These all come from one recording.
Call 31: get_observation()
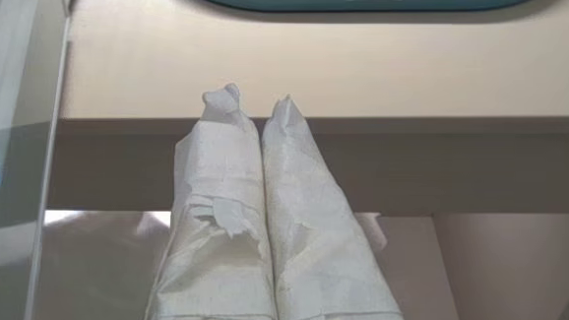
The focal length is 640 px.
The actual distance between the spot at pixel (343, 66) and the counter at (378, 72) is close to 26 mm.
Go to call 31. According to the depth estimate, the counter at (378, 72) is 474 mm from the camera.
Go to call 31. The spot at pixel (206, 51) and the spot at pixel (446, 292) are 607 mm apart.
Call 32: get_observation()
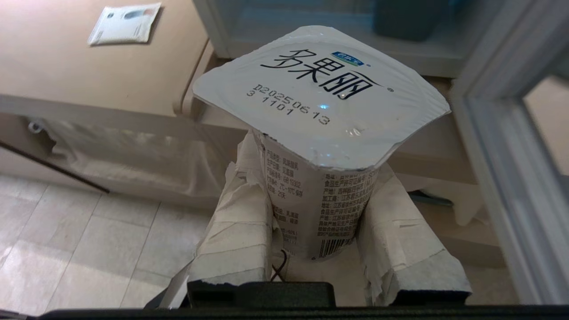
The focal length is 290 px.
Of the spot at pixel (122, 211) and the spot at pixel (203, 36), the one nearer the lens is the spot at pixel (203, 36).
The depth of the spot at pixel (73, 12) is 584 mm.
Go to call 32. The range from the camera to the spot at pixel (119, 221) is 1376 mm.
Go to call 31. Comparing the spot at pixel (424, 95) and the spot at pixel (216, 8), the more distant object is the spot at pixel (216, 8).
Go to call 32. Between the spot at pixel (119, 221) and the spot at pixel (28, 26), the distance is 1011 mm.
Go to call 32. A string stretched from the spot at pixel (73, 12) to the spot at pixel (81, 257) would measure 1194 mm.
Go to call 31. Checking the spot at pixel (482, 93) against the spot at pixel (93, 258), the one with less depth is the spot at pixel (482, 93).
